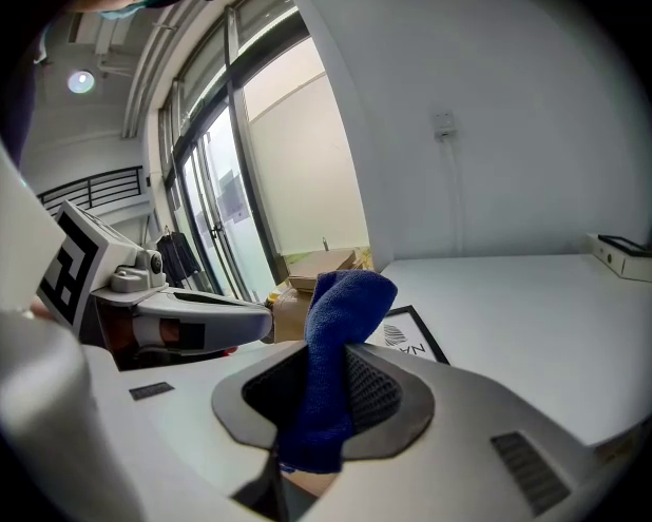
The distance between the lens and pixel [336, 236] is 1.10m.
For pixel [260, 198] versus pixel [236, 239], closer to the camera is pixel [260, 198].
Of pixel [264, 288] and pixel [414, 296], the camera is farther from pixel [264, 288].
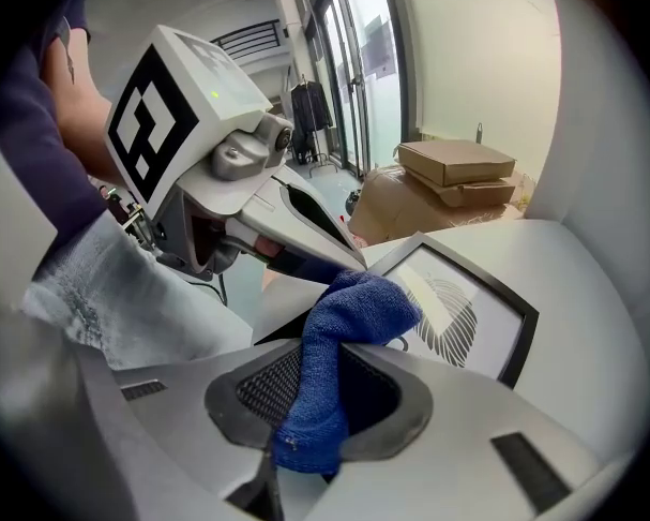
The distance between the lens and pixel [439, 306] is 0.12m.
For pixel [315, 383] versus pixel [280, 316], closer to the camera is pixel [315, 383].
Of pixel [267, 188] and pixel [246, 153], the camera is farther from pixel [267, 188].
